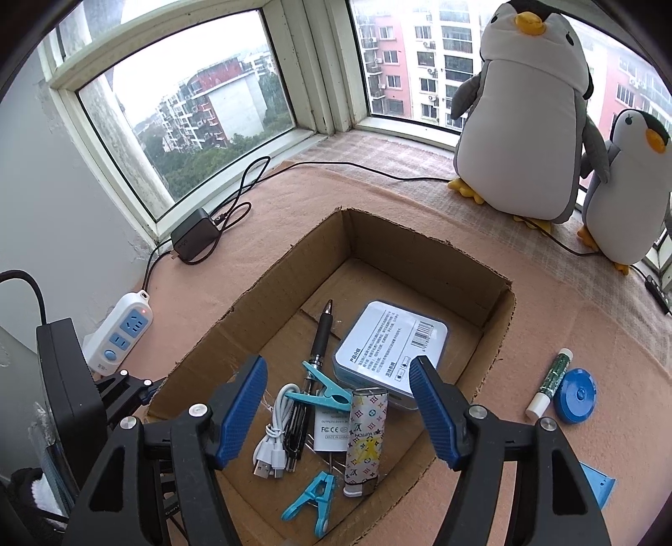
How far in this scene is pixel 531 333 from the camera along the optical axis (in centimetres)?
19.0

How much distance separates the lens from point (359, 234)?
0.793 ft

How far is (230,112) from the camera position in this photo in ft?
1.210

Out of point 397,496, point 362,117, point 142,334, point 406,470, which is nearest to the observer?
point 397,496

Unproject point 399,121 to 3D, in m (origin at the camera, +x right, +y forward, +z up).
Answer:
(0.126, 0.432, 0.344)

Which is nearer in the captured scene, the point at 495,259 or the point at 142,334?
the point at 495,259

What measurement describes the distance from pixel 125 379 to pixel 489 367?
278mm

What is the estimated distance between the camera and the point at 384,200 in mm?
322

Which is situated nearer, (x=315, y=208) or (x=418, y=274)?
(x=418, y=274)

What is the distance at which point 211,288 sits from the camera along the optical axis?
0.294m

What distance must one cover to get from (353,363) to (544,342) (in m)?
0.183

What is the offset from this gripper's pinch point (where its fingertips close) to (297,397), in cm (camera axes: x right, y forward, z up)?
(-2.8, 3.8, -3.6)

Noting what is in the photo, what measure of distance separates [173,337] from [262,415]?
15.9 cm

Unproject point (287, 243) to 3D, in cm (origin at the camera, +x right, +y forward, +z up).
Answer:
(-6.1, 30.9, 5.9)

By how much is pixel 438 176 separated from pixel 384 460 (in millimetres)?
369

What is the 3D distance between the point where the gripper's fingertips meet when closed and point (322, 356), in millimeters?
78

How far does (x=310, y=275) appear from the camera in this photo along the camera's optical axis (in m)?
0.239

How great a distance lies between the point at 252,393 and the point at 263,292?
123 mm

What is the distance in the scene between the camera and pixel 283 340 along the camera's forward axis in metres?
0.233

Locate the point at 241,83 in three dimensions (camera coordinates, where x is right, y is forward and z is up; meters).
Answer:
(-0.180, 0.343, 0.390)

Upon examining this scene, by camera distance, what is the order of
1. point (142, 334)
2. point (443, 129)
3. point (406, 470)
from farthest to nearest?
point (443, 129), point (142, 334), point (406, 470)

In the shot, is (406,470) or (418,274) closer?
(406,470)

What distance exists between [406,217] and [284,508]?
32.3 centimetres

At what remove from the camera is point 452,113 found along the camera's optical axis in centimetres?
25.6

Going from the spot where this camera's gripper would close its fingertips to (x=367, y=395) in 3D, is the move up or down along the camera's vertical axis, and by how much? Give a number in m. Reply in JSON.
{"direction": "down", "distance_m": 0.023}

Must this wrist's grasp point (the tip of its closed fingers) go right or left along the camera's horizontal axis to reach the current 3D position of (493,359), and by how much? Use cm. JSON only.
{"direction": "right", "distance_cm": 9.1}

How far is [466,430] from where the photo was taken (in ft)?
0.219
